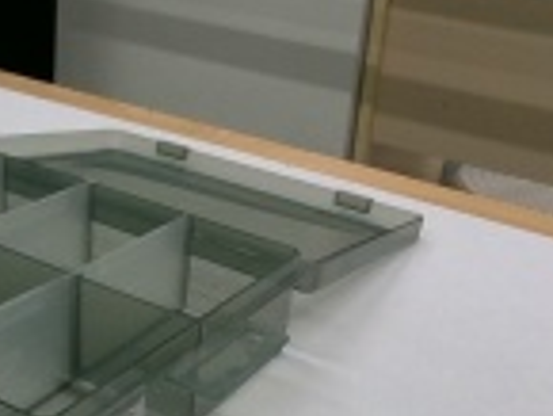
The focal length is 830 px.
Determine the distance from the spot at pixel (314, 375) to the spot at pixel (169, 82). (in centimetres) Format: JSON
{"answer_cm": 140.6}
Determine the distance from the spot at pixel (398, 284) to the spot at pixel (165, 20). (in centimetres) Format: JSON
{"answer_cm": 132.9}
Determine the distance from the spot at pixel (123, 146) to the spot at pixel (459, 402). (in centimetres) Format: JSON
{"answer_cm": 26.6}
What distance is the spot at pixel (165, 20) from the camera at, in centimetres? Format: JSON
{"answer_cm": 160.9}
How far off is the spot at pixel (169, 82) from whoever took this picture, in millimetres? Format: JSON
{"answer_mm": 1645}
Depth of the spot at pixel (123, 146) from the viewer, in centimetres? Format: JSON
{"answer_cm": 47.8}
